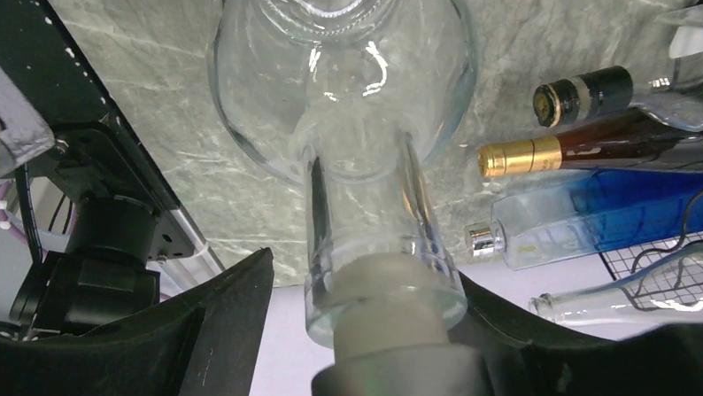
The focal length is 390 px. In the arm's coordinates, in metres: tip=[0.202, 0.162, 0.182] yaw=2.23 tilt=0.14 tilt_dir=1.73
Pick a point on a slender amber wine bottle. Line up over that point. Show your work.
Slender amber wine bottle: at (625, 141)
Where the gripper would land: (321, 25)
Offset right in the image ~ 0.239 m
Offset up in the image ~ -0.089 m
Image right, in the arm's axes = (cos(yaw), sin(yaw)) = (cos(2.23), sin(2.23)) = (-0.612, 0.790)
Image up, in the arm's axes = (-sin(yaw), cos(yaw)) = (-0.790, -0.612)
Move = offset right * image right + offset up * image up = 0.239 * (-0.612, 0.790) + (-0.089) * (-0.790, -0.612) = (-0.076, 0.243) m
New position = tip + move = (0.202, 0.162) + (-0.076, 0.243) = (0.126, 0.405) m
Distance to move = sqrt((-0.076)**2 + 0.243**2) = 0.255 m
Lined up to begin with (within 0.02 m)? 0.255 >= 0.02, so no
